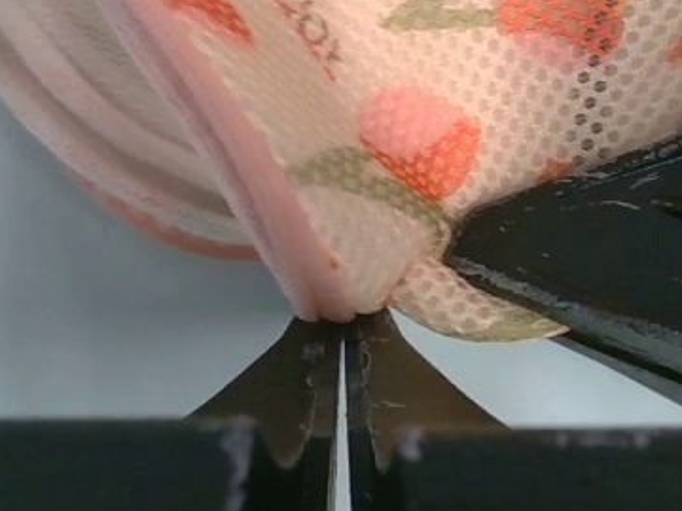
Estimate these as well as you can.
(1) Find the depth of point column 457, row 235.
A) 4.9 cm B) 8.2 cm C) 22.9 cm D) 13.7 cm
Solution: D
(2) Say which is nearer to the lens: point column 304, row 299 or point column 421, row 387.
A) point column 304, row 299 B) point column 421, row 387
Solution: B
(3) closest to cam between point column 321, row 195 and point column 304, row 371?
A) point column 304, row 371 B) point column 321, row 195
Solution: A
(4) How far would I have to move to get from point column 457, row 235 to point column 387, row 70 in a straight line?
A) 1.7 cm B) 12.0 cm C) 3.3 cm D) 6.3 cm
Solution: C
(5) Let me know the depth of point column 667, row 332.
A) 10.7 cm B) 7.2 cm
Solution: A
